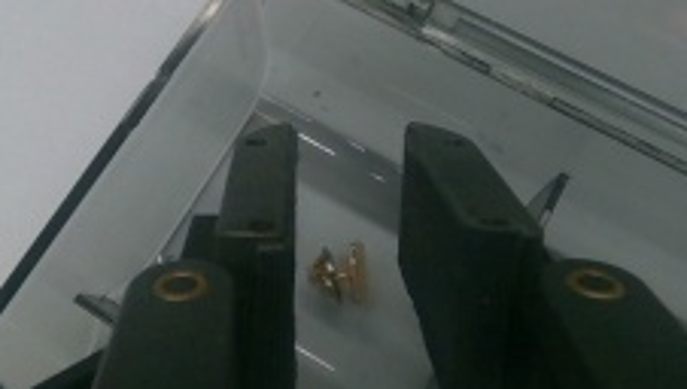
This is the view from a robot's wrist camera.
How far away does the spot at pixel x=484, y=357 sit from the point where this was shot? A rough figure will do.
approximately 7cm

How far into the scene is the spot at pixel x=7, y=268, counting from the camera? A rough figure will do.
approximately 13cm

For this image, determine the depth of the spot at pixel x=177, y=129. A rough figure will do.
approximately 11cm

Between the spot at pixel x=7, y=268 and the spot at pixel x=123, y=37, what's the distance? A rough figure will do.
approximately 6cm

